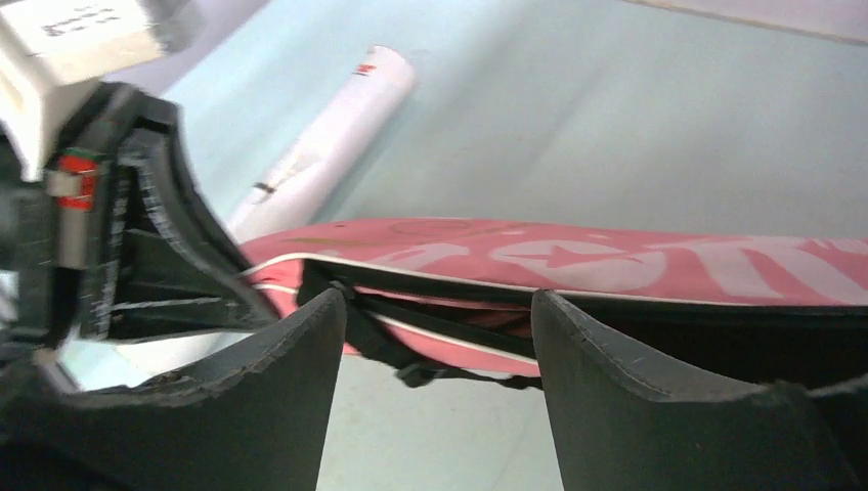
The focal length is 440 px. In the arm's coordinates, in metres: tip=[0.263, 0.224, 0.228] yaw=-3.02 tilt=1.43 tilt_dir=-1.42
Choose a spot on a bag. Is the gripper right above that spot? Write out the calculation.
Bag: at (450, 288)
Where the gripper would land: (462, 346)
Gap right in the image ≈ -0.002 m
Gap up in the image ≈ 0.020 m
Image right, in the arm's axes = (cos(yaw), sin(yaw)) = (cos(-3.02), sin(-3.02)) = (-0.993, -0.121)
Image up, in the arm's axes = (-sin(yaw), cos(yaw)) = (0.121, -0.993)
Move = gap right × image right + gap up × image up = -0.002 × (-0.993, -0.121) + 0.020 × (0.121, -0.993) = (0.004, -0.020) m
Target = tip + move = (0.263, 0.224) + (0.004, -0.020) = (0.267, 0.204) m
Length of the move = √(0.004² + (-0.020)²) = 0.02040 m
Lined up (within 0.02 m)? 0.02040 ≥ 0.02, so no
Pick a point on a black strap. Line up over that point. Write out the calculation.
Black strap: at (372, 340)
Where the gripper would land: (462, 346)
Gap right in the image ≈ -0.044 m
Gap up in the image ≈ 0.008 m
Image right, in the arm's axes = (cos(yaw), sin(yaw)) = (cos(-3.02), sin(-3.02)) = (-0.993, -0.121)
Image up, in the arm's axes = (-sin(yaw), cos(yaw)) = (0.121, -0.993)
Move = gap right × image right + gap up × image up = -0.044 × (-0.993, -0.121) + 0.008 × (0.121, -0.993) = (0.045, -0.003) m
Target = tip + move = (0.263, 0.224) + (0.045, -0.003) = (0.308, 0.221) m
Length of the move = √(0.045² + (-0.003)²) = 0.045 m
Lined up before the move (within 0.02 m)? 0.045 ≥ 0.02, so no
